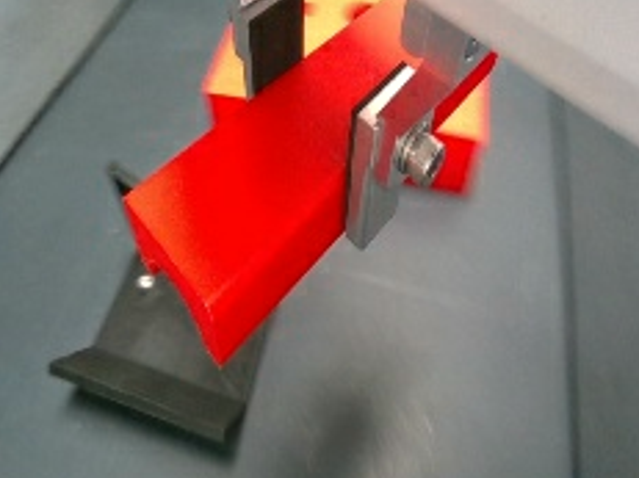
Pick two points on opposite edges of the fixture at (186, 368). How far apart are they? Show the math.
Real size ≈ 11.5 cm
Opposite edges: (107, 321), (244, 404)
Size in the image = √((244 - 107)² + (404 - 321)²) = 160 px
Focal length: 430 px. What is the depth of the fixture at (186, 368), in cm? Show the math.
Distance = focal length × real size / size in the image = 430 × 11.5 / 160 = 30.9 cm
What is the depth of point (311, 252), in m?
0.134
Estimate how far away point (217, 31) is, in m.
0.499
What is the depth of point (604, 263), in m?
0.302
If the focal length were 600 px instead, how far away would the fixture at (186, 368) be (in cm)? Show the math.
Distance = focal length × real size / size in the image = 600 × 11.5 / 160 = 43.1 cm
